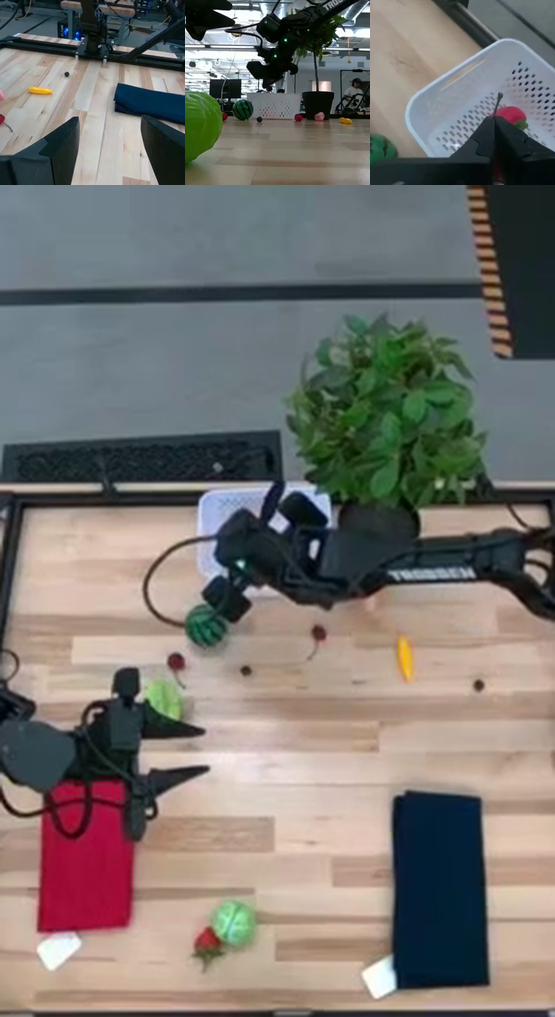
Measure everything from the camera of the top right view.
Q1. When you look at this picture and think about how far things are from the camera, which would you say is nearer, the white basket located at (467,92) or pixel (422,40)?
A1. white basket located at (467,92)

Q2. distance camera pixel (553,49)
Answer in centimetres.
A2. 151.7

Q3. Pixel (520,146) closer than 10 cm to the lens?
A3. yes

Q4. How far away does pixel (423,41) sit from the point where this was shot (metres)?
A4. 0.277

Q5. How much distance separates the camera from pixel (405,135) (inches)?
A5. 8.0

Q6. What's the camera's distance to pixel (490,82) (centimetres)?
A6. 24.2

